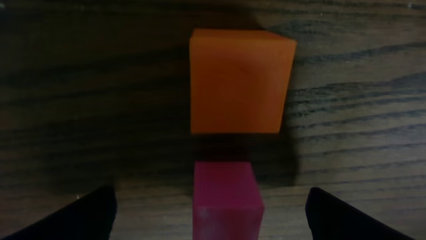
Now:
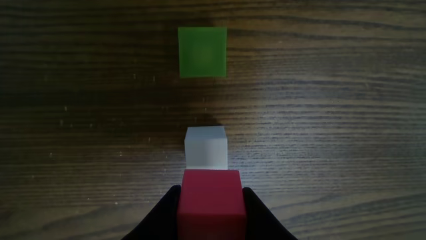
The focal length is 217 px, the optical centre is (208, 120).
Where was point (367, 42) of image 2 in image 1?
out of view
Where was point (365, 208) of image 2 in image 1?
out of view
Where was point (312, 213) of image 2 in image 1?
out of view
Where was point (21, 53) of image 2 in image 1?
out of view
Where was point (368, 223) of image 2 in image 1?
out of view
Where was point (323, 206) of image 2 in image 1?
out of view
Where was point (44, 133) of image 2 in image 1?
out of view
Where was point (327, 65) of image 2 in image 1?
out of view
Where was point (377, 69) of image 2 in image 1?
out of view
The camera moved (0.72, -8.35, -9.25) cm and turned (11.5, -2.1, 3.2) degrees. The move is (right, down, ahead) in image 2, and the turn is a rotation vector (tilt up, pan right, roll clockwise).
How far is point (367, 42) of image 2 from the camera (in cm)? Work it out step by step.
Same point in image 1: out of view, so can't triangulate
Depth ≈ 14.3 cm
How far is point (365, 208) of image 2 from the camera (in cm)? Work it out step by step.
Same point in image 1: out of view, so can't triangulate
Depth ≈ 17.6 cm
